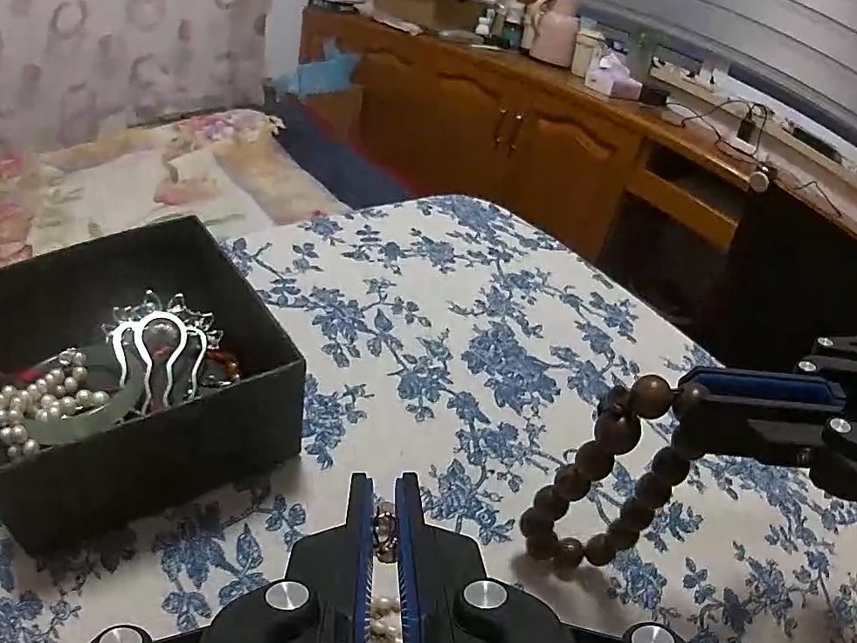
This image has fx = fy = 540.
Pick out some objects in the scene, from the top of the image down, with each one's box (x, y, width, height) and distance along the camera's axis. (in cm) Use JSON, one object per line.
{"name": "blue plastic bag", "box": [269, 39, 92, 58], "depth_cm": 173.2}
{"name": "cardboard box", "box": [301, 85, 62, 59], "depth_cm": 176.8}
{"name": "wooden cabinet", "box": [501, 97, 139, 164], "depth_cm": 131.9}

